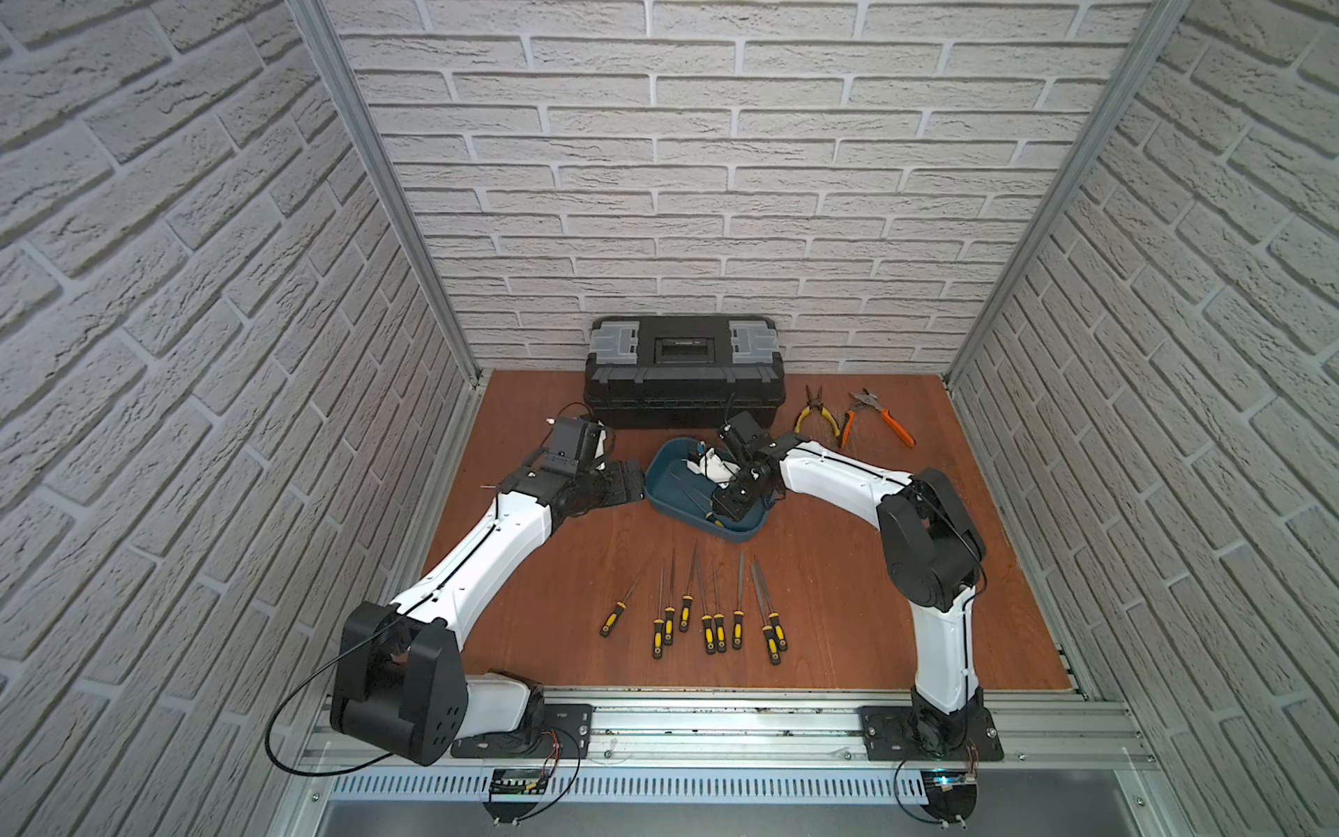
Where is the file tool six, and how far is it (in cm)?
(719, 645), 82.4 cm
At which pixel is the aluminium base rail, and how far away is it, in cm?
(632, 729), 76.8 cm
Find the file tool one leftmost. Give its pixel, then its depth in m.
(607, 628), 0.846 m
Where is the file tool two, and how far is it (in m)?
(659, 624), 0.852 m
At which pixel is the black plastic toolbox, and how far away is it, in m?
(643, 372), 0.995 m
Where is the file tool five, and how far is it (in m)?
(709, 630), 0.842 m
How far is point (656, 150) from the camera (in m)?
0.866
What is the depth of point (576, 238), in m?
1.002
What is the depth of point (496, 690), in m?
0.584
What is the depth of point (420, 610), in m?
0.436
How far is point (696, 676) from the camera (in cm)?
81.1
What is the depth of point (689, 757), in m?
0.743
